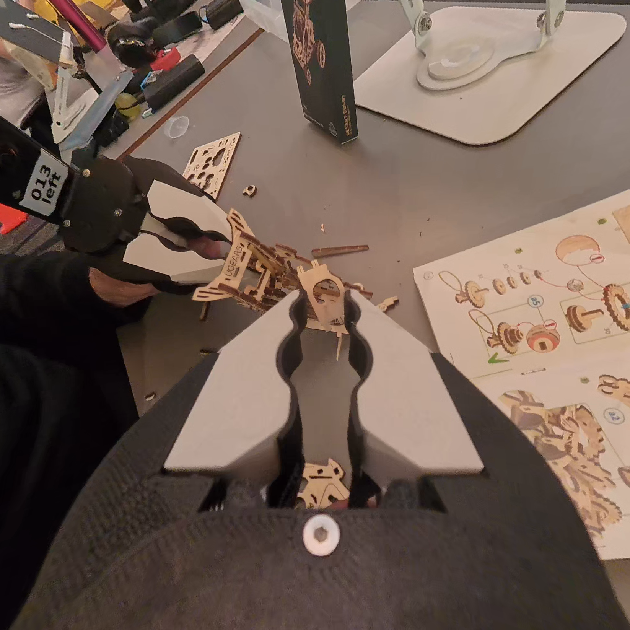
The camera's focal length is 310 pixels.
Tell me the distance from the viewpoint to the booklet at <554, 312>. Tell me briefly. -> From the lens, the booklet at <554, 312> is about 17.3 cm away.
How far is point <5, 393> from me, looking through this camera? Tell me briefly. -> Along the camera's viewing axis, point <5, 393> is 27.3 cm out.
How far are point <441, 39> and the booklet at <554, 312> from each other? Tell me briefly. -> The actual distance between point <441, 39> and the booklet at <554, 312> is close to 35.4 cm.
